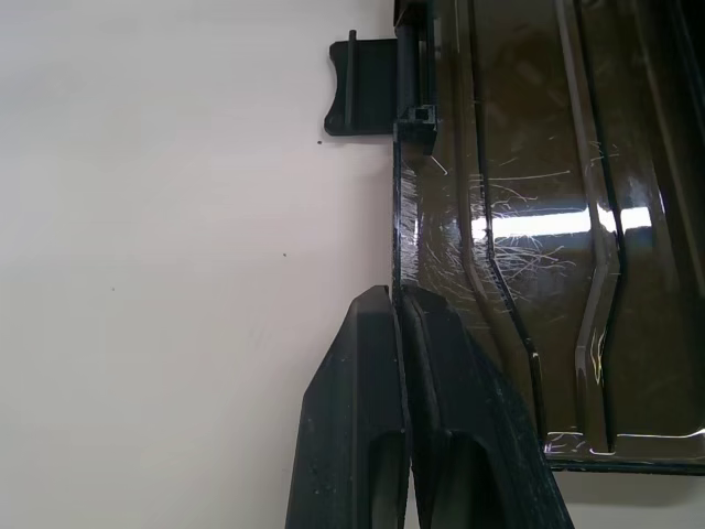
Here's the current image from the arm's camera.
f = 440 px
How far is the spot at column 368, row 201 from the black latch at column 364, row 88, in cm?
Answer:
Estimated: 3.8 centimetres.
When you look at this picture and think about how far things are from the camera, which would you say is nearer, the spot at column 368, row 201 or the spot at column 448, row 387?
Answer:
Looks like the spot at column 448, row 387.
Tell me how far into the scene the black latch at column 364, row 88 sits, measured from the camera. In cm, please.
Answer:
That's 13.7 centimetres.
So how far is the spot at column 697, row 250 from the spot at column 683, row 17, in cm?
Answer:
That's roughly 7.0 centimetres.
